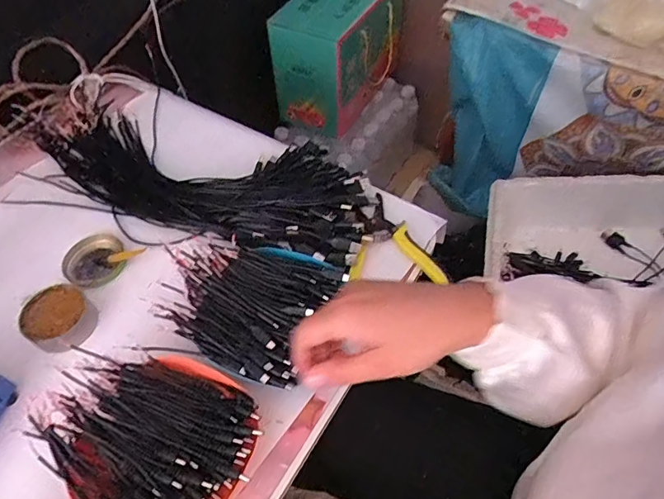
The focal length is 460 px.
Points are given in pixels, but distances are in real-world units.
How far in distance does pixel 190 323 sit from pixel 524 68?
0.650 m

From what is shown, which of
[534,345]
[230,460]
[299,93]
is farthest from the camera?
[299,93]

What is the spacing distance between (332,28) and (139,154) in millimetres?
470

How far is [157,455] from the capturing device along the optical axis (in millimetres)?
368

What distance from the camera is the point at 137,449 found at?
0.369 meters

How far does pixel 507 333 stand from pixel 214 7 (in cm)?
87.4

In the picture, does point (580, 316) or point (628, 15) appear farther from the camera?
point (628, 15)

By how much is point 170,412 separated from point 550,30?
2.507ft

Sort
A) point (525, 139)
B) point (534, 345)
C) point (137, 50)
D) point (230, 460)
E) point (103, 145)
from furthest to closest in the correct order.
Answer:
point (525, 139) > point (137, 50) > point (103, 145) > point (230, 460) > point (534, 345)

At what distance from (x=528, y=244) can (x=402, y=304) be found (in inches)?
22.50

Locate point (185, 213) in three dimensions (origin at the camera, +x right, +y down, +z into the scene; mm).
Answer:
(-170, -41, 532)

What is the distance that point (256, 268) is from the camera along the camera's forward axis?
47.1 cm

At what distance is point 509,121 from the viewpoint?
2.715 ft

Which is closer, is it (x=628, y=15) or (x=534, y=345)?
(x=534, y=345)

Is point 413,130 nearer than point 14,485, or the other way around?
point 14,485

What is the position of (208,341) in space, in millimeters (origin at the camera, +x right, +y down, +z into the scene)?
(-114, 85, 426)

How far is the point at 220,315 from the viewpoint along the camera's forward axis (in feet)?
1.437

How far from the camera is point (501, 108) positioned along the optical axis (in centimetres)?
82.1

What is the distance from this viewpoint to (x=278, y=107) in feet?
3.455

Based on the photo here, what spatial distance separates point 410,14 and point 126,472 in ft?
3.546

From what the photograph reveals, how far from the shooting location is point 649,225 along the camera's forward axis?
0.745m

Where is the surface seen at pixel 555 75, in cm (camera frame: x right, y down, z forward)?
(35.3, -27.4, 72.9)

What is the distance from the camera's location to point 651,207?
28.81 inches
